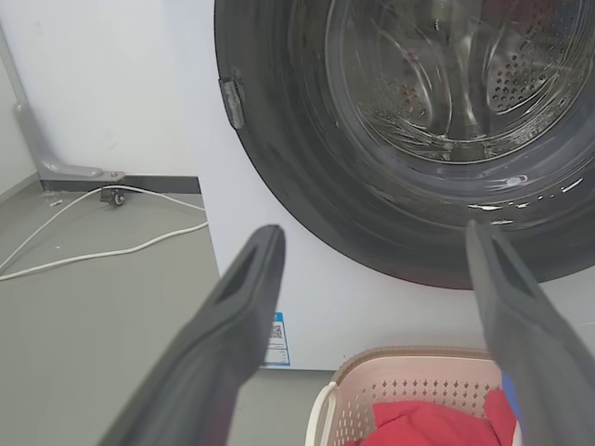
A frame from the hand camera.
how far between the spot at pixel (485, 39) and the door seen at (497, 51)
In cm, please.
1.9cm.
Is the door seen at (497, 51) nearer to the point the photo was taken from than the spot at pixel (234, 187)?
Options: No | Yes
Yes
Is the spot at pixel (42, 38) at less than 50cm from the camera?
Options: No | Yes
No
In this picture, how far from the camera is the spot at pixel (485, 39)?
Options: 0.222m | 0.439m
0.439m
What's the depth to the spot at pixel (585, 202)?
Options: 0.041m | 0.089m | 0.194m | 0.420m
0.420m
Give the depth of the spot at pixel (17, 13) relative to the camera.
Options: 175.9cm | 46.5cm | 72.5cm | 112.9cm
112.9cm
